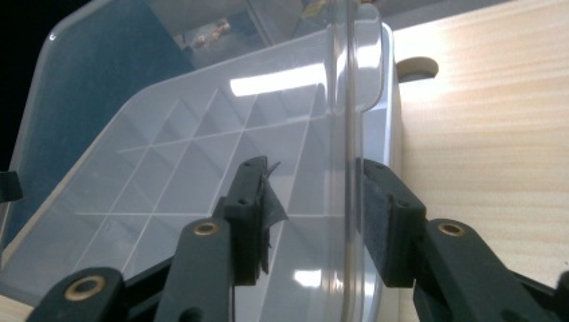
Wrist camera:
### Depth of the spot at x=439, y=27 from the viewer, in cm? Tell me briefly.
The depth at the spot at x=439, y=27 is 31.1 cm.

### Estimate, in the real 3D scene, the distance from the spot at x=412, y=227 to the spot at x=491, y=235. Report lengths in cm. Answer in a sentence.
The segment joining the spot at x=412, y=227 and the spot at x=491, y=235 has a length of 13.8 cm.

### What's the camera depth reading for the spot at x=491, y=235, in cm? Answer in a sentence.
The spot at x=491, y=235 lies at roughly 17.4 cm from the camera.

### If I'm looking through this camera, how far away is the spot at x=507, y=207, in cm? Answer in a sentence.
The estimated depth of the spot at x=507, y=207 from the camera is 18.0 cm.

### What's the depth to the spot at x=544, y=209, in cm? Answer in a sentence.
The spot at x=544, y=209 has a depth from the camera of 17.1 cm.

